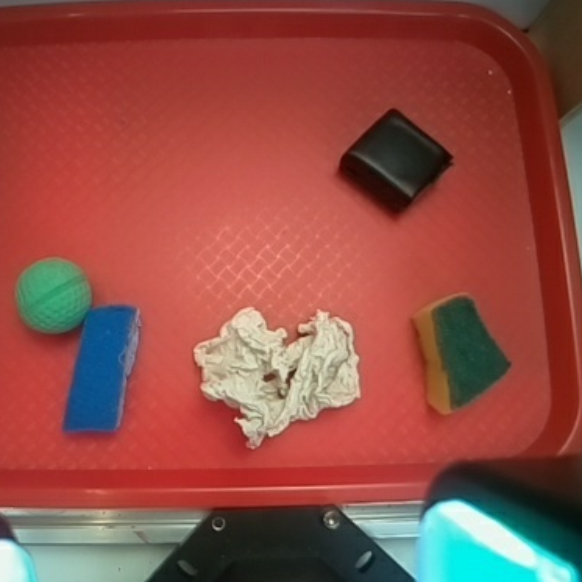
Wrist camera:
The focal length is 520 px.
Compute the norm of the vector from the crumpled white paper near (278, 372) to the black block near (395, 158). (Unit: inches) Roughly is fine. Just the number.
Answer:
5
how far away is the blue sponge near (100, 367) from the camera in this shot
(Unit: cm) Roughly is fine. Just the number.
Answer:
27
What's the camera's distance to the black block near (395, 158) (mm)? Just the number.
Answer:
285
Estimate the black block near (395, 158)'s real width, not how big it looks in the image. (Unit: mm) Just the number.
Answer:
46
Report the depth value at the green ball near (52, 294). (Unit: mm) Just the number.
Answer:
258
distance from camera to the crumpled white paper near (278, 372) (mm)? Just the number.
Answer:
273
